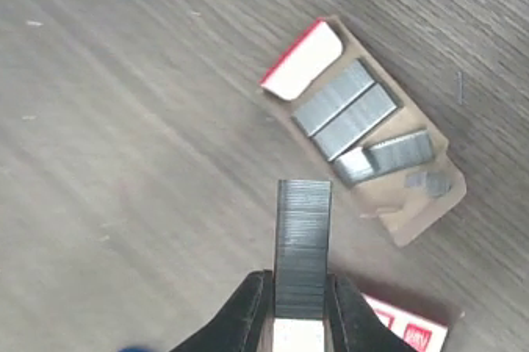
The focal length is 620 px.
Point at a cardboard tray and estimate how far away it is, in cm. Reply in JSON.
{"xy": [404, 208], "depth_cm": 24.6}
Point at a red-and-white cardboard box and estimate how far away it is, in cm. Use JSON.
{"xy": [296, 337], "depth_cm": 24.9}
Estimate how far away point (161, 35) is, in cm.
27.7
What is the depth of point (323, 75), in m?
0.25
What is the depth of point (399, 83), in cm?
24.5
